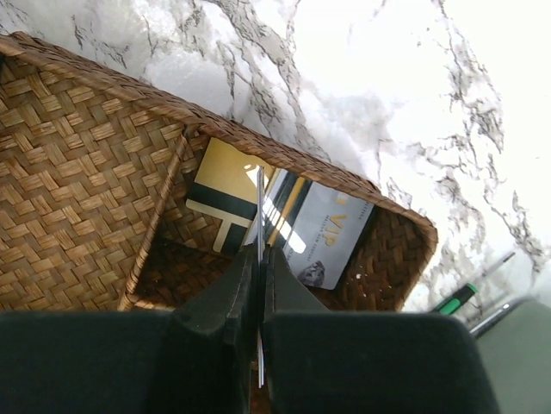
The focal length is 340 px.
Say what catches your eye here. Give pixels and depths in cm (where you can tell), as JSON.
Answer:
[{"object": "grey card", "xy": [331, 237], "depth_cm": 25.6}, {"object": "gold-and-black card", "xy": [215, 185], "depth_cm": 23.1}, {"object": "credit cards", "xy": [258, 207]}]

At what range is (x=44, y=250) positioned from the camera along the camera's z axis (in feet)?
0.746

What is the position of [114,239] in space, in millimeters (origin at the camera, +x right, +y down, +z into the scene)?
(-114, 20, 234)

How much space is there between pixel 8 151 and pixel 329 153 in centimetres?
20.6

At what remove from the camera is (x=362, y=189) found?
0.597ft

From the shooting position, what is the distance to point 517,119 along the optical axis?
0.878ft

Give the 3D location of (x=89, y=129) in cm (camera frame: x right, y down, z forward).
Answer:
(-11.8, -5.1, 20.9)

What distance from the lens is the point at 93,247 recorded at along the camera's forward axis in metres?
0.233

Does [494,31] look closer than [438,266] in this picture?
Yes

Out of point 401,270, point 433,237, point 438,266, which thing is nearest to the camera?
point 433,237

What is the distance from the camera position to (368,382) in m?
0.030

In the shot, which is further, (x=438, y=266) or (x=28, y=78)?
(x=438, y=266)

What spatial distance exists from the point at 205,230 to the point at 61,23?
150 mm

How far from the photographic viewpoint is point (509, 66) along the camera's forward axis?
25.1 centimetres

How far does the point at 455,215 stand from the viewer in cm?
28.7

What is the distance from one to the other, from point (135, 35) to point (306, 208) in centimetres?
15.3

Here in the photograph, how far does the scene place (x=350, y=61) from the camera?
0.227 m

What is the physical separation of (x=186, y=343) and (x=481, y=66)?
0.946ft
